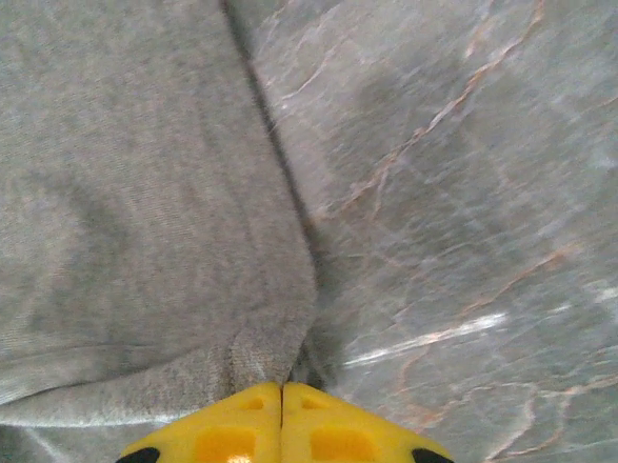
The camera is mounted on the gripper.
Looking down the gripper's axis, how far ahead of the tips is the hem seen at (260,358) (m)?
0.029
